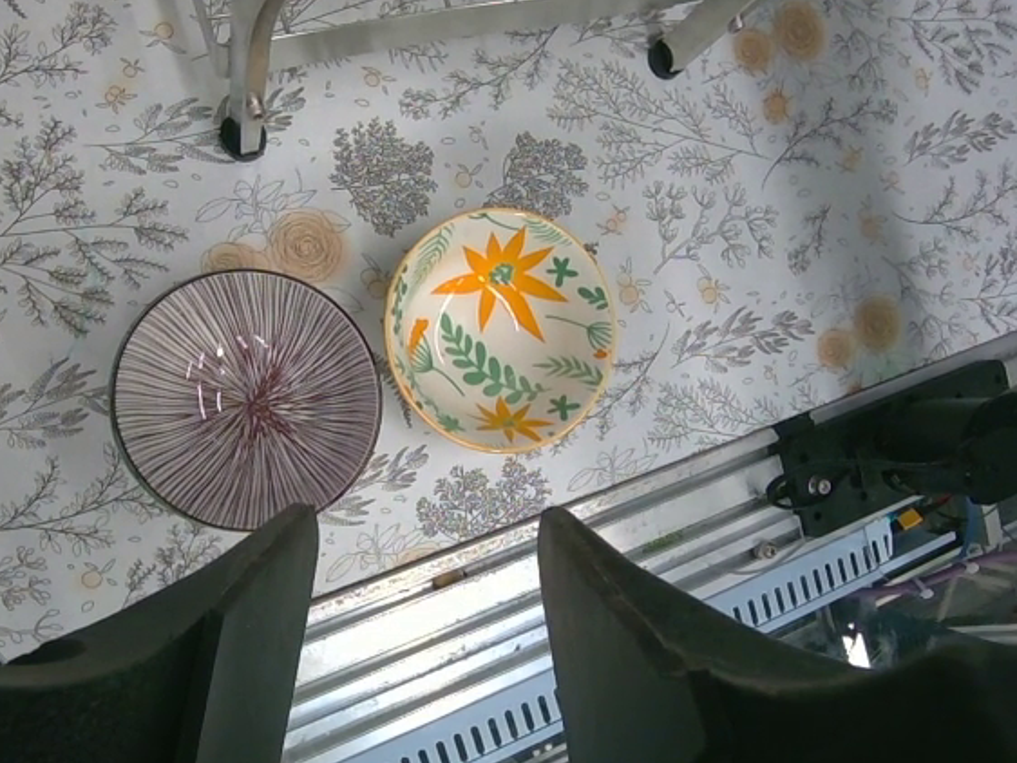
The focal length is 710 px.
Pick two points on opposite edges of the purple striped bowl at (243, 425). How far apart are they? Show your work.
Actual span ≈ 11.2 cm
Edges: (118, 435), (371, 360)
Span in pixels = √((371 − 118)² + (435 − 360)²) = 264 px
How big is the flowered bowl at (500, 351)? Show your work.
Actual span ≈ 12.1 cm
Edges: (500, 208), (500, 452)
Span in pixels = 452 − 208 = 244 px
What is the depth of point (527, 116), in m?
0.41
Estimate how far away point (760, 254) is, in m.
0.46
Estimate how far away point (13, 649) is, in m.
0.34
